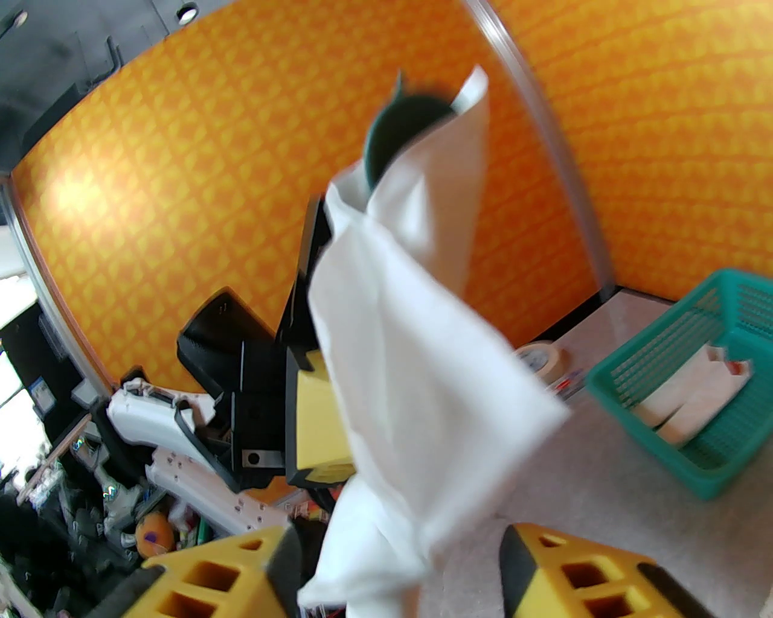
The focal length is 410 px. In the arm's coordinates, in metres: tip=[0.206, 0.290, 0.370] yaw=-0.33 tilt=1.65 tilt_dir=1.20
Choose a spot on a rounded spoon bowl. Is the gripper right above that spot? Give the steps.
Rounded spoon bowl: at (396, 129)
Spot straight below the gripper: (404, 537)
Error right in the image ~ 0.042 m
Error up in the image ~ 0.051 m
Image right, in the arm's axes = (cos(yaw), sin(yaw)) = (cos(-0.33), sin(-0.33)) = (0.946, -0.324)
Image up, in the arm's axes = (-sin(yaw), cos(yaw)) = (0.324, 0.946)
Move = error right * image right + error up * image up = 0.042 * (0.946, -0.324) + 0.051 * (0.324, 0.946) = (0.056, 0.035) m
New position = tip + move = (0.206, 0.290) + (0.056, 0.035) = (0.262, 0.325) m
Distance to move = sqrt(0.056**2 + 0.035**2) = 0.066 m
Lined up (within 0.02 m)? 0.066 >= 0.02, so no
